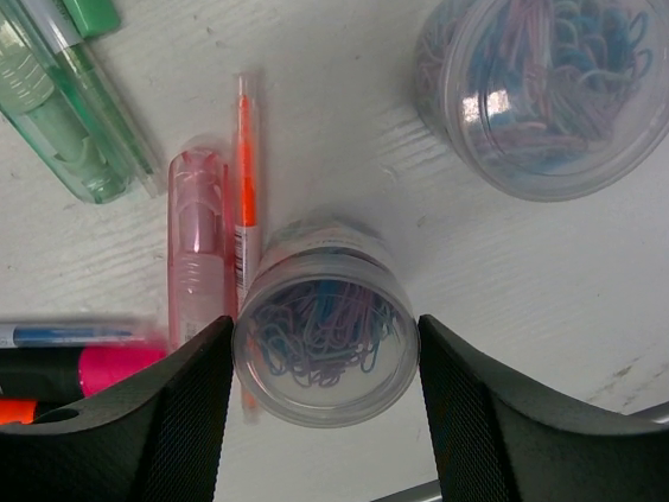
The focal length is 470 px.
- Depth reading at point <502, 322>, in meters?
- 0.205m
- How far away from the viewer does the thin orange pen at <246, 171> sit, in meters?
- 0.164m
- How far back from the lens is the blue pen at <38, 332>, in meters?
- 0.190m
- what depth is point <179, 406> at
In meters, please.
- 0.091m
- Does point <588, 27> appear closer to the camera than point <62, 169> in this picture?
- yes
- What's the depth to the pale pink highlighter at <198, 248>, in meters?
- 0.170m
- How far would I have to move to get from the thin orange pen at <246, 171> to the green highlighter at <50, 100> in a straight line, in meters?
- 0.064m
